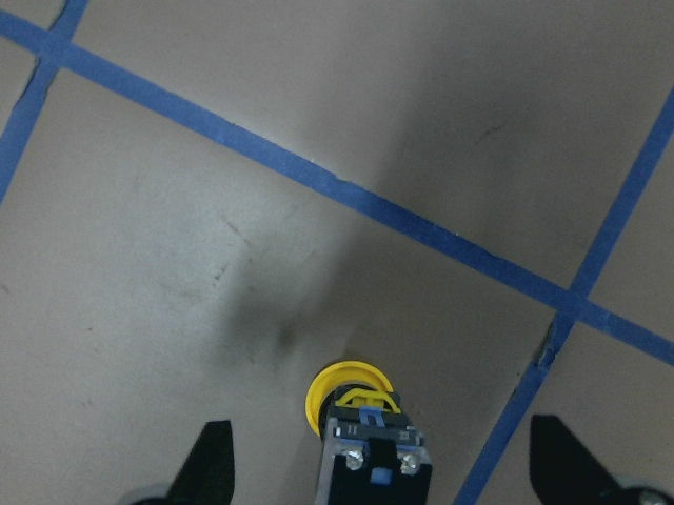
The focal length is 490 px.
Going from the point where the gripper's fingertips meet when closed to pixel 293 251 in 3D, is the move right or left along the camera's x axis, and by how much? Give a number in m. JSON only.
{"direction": "left", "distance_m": 0.032}

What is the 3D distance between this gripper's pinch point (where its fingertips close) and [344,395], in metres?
0.02

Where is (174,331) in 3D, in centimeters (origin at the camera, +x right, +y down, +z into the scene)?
(-7.1, 3.3, 21.0)

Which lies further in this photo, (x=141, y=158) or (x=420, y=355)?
(x=420, y=355)

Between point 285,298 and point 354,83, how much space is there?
95 millimetres

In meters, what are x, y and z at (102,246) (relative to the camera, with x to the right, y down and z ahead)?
(-0.098, -0.003, 0.202)

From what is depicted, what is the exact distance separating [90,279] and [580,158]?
0.22m

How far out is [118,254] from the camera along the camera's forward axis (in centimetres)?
20.3

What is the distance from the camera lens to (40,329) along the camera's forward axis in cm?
20.5

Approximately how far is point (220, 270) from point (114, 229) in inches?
1.82

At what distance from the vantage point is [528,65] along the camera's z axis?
0.21m

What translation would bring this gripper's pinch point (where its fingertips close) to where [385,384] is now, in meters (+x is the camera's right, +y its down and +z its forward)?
(0.007, -0.001, 0.051)

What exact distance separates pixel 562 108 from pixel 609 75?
0.03m

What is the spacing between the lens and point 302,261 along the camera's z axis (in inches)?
8.27

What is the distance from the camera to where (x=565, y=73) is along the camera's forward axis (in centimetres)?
20.8

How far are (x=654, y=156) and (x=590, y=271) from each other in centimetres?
5.8

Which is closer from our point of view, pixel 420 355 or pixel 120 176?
pixel 120 176

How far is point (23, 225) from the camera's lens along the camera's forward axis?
199 mm

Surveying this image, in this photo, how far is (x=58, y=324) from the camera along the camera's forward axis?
0.673ft

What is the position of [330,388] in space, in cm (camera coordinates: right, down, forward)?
(-0.4, 5.8, 20.9)

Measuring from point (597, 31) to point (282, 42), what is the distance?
13.3 centimetres

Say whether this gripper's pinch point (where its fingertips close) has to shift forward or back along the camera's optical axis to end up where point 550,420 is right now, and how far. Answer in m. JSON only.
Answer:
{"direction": "back", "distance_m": 0.022}

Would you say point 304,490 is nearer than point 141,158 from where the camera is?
No

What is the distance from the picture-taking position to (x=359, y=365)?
8.36 inches

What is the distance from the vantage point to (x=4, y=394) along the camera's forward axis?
0.680 feet
